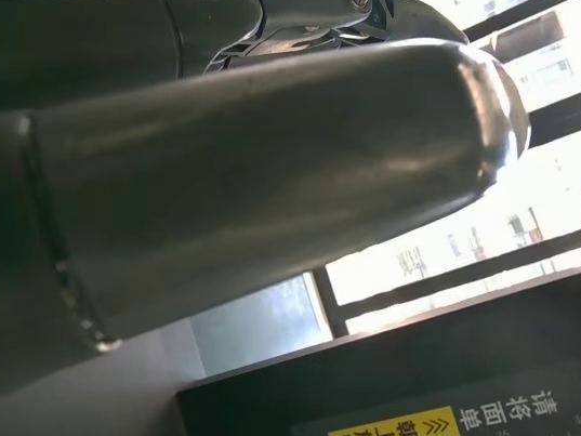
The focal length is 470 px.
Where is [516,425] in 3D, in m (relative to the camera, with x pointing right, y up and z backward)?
(0.147, -0.135, -0.290)

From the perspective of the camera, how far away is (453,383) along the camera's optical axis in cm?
30.8

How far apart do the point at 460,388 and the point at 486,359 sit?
27 mm

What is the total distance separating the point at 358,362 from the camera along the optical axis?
0.337 m

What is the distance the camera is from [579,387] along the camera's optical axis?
27.5 cm

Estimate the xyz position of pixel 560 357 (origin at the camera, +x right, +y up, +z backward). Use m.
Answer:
(0.171, -0.089, -0.280)

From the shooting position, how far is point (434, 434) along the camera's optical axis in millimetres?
312

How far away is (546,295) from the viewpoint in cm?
28.5

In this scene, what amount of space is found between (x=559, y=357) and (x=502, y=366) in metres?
0.036

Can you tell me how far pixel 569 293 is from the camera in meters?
0.279

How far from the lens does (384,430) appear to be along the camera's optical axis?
1.072 ft

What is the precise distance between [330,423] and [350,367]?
45mm

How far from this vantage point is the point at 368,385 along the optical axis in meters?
0.333

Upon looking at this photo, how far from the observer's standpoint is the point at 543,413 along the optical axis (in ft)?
0.930

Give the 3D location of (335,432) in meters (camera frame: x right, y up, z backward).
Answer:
(0.034, -0.158, -0.342)

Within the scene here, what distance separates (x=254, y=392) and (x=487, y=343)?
18.2 centimetres
